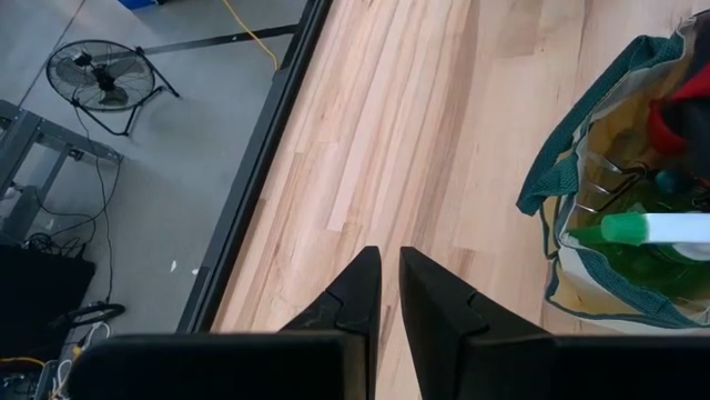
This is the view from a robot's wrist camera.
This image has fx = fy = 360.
The green spray bottle located at (655,228) lies ahead of the gripper tips, along the gripper axis, by 6.3 centimetres.
With respect to the fingers, the green spray bottle located at (655,228) is located on the right.
